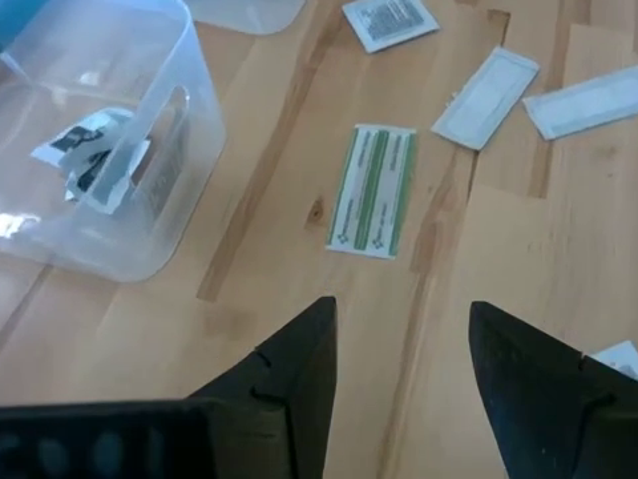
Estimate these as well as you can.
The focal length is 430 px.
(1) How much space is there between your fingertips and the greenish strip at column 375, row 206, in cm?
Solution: 14.9cm.
